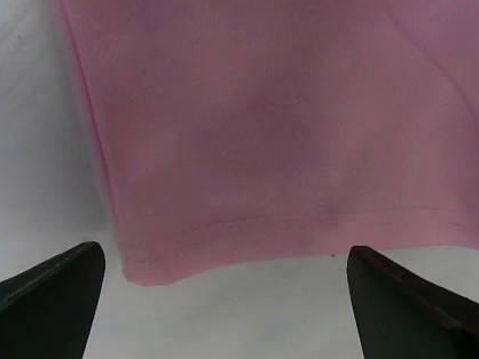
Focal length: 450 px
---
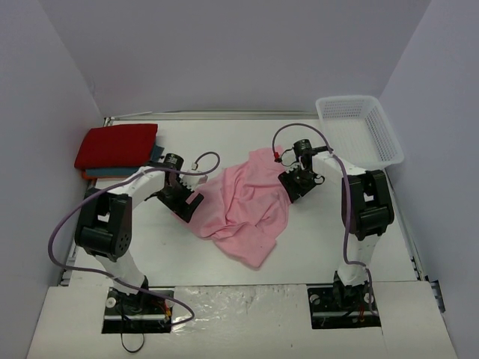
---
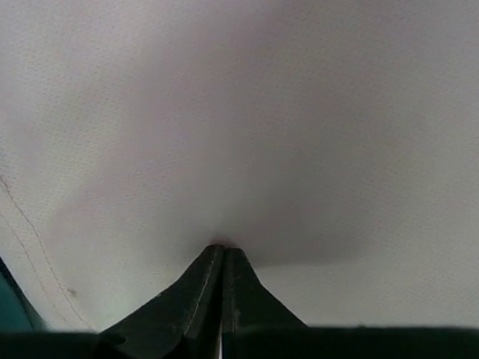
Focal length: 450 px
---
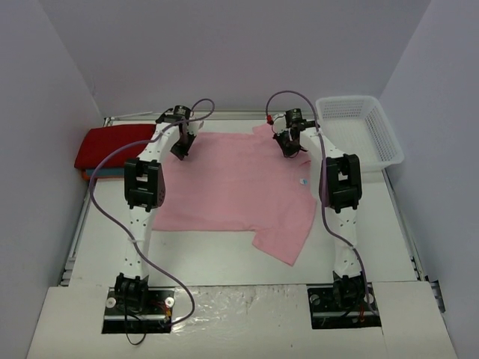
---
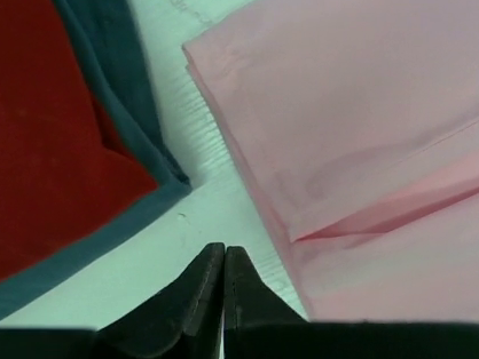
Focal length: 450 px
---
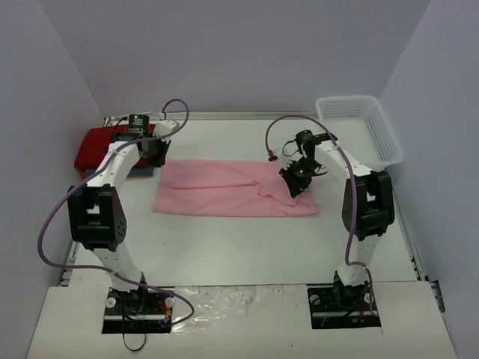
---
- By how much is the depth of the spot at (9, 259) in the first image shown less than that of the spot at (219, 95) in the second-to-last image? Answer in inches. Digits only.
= 4.1
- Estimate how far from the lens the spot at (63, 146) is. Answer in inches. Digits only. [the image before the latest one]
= 7.2
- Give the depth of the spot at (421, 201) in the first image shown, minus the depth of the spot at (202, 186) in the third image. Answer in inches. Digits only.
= 1.0
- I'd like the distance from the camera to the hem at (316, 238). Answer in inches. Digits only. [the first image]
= 6.6
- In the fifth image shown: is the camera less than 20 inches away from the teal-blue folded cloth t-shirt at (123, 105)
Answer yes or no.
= Yes
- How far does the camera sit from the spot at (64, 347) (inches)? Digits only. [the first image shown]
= 4.7
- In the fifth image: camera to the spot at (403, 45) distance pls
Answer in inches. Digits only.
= 9.7
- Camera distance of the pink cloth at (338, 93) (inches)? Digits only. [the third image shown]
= 4.7
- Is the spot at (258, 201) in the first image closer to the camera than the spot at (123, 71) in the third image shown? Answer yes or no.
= No
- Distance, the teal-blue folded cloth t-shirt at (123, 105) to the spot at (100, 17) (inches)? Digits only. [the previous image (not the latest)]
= 2.0
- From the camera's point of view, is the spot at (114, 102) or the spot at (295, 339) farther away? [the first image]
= spot at (295, 339)
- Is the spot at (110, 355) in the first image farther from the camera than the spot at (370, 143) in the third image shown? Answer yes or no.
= Yes
